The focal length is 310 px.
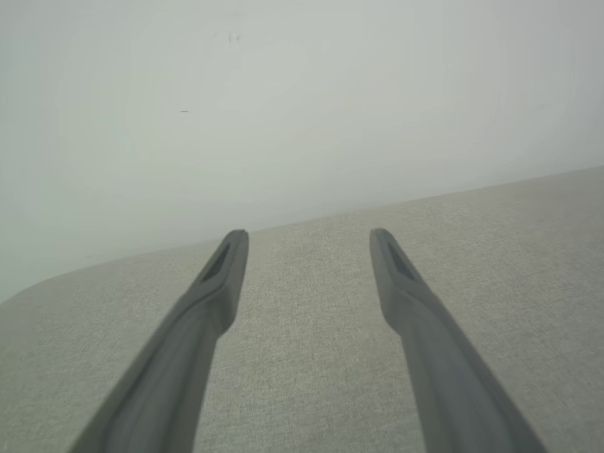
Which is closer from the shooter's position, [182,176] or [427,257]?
[427,257]

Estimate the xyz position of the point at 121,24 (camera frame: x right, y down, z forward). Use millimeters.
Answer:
(-267, -299, 449)

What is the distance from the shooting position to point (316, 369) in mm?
220

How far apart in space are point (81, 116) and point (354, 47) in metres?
0.457

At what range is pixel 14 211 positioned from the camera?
574 millimetres

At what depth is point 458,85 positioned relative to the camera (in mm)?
514

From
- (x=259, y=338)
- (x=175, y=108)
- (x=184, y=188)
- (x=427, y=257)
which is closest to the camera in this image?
(x=259, y=338)

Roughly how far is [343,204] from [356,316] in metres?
0.371

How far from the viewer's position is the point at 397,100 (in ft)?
1.706

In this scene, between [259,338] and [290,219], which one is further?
[290,219]

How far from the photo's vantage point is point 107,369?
0.259 metres

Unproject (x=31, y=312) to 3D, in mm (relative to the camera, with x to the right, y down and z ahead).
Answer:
(-315, 100, 368)

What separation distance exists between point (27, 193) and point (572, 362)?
0.777 metres

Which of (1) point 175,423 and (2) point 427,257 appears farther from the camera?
(2) point 427,257

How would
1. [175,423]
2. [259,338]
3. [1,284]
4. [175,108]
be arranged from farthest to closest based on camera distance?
[1,284], [175,108], [259,338], [175,423]

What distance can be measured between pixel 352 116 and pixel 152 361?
0.525m

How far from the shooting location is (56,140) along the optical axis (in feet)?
1.705

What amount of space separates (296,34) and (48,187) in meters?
0.505

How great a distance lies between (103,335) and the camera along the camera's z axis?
0.298 metres

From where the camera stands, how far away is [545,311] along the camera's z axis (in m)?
0.220

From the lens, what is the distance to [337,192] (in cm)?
59.1

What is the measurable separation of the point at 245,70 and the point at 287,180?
0.642 ft

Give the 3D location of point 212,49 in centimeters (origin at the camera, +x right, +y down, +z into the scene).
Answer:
(-13.6, -27.4, 46.9)
